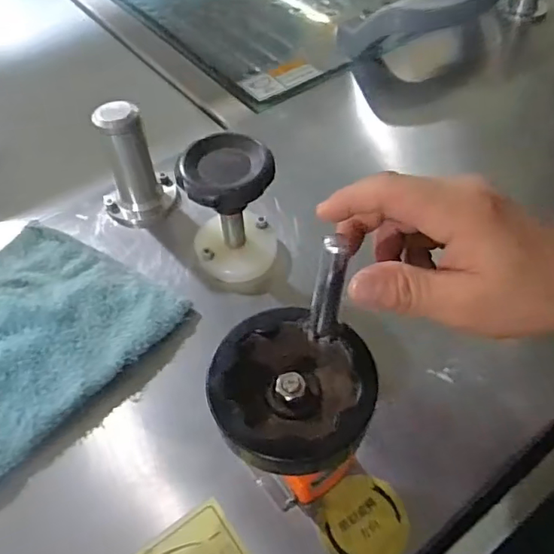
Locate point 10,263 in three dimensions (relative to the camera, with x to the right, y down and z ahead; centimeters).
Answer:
(-24.5, -1.3, 48.9)

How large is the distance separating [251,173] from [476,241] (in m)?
0.198

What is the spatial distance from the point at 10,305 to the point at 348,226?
0.283m

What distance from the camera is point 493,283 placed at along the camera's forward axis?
264 millimetres

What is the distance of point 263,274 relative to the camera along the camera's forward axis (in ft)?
1.531

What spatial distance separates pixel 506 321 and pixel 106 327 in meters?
0.300

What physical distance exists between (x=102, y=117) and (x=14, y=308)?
0.581 ft

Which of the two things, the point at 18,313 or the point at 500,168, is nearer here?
the point at 18,313

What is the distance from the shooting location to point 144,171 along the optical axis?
503 millimetres

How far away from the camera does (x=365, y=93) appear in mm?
784

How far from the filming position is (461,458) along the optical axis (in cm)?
38.3

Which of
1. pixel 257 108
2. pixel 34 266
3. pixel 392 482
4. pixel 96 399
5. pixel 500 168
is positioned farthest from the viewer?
pixel 500 168

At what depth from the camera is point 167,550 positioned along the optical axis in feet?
1.117

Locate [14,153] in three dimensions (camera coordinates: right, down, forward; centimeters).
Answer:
(-37.7, -17.8, 76.4)

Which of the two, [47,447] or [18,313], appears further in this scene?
[18,313]

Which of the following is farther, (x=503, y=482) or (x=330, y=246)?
(x=503, y=482)

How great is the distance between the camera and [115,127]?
464 mm

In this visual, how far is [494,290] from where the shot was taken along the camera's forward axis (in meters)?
0.265

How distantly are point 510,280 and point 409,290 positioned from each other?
0.049 meters

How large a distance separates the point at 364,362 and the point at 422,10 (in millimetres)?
524

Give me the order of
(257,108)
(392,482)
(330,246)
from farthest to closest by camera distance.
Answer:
(257,108) → (392,482) → (330,246)

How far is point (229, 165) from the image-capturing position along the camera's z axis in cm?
41.5

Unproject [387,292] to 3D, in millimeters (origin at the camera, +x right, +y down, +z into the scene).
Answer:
(57, 8, 273)
